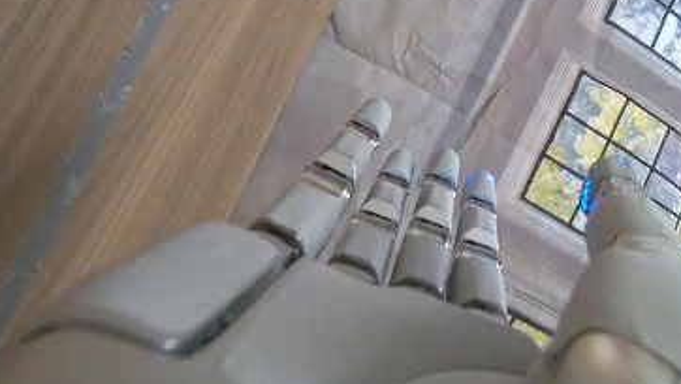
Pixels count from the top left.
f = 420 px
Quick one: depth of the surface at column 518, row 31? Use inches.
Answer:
18.3 in
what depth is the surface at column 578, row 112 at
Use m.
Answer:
0.451 m
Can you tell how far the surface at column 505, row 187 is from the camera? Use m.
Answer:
0.464 m
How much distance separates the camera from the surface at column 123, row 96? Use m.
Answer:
0.256 m
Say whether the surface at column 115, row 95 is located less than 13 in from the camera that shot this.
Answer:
yes
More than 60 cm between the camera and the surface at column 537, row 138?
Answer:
no
